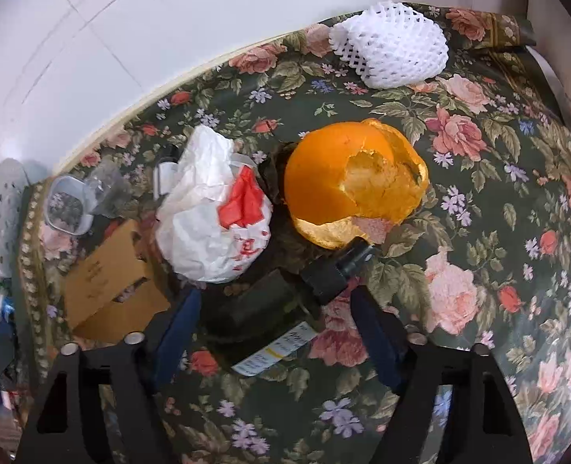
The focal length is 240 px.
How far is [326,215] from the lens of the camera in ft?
0.329

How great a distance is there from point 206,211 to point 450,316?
0.423 ft

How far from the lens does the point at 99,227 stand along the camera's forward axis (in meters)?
0.209

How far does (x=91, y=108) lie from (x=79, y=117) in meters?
0.024

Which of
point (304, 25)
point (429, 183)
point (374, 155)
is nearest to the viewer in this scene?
point (374, 155)

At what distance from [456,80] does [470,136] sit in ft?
0.248

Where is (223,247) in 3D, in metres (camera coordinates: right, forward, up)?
(-0.026, 0.102, -0.007)

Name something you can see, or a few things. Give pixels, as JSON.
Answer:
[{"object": "white foam fruit net", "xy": [391, 46]}, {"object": "small clear plastic container", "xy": [68, 203]}, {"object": "dark green floral tablecloth", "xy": [497, 187]}, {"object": "white-and-yellow label", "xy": [276, 349]}, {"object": "open brown cardboard box", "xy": [110, 282]}]

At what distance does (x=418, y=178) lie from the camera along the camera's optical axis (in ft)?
0.308

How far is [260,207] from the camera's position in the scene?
0.370 feet

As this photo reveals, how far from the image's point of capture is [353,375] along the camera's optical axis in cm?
10.1

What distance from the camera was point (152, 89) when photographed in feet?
0.651

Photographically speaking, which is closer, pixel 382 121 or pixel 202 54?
pixel 382 121

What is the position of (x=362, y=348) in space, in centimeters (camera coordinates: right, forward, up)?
(3.8, 10.4, -5.6)

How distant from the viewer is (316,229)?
0.109 metres

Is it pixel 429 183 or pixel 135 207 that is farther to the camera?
pixel 135 207

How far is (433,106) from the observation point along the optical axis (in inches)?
5.59

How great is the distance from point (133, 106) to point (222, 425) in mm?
302
